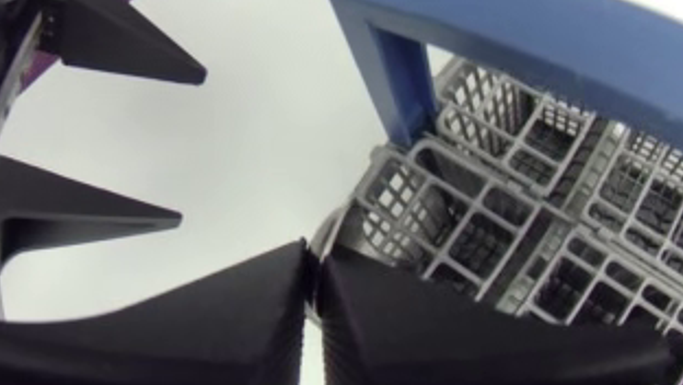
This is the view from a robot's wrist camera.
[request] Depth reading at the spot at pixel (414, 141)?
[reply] approximately 16.3 cm
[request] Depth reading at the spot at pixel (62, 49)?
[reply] approximately 21.1 cm
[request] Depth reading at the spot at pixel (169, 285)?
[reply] approximately 32.9 cm
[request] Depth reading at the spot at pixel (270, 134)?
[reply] approximately 34.0 cm
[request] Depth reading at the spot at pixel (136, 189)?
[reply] approximately 36.7 cm
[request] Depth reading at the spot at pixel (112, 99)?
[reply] approximately 41.3 cm
